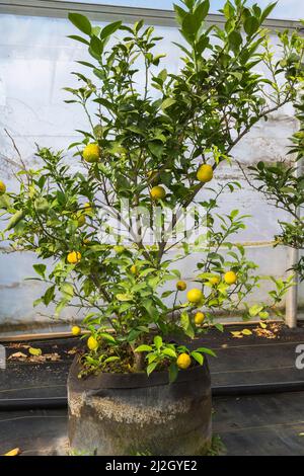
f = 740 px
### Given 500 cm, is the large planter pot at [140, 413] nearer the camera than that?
Yes

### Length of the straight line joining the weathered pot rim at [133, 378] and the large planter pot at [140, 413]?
About 116 mm

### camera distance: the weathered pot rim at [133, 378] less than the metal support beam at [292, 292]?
Yes

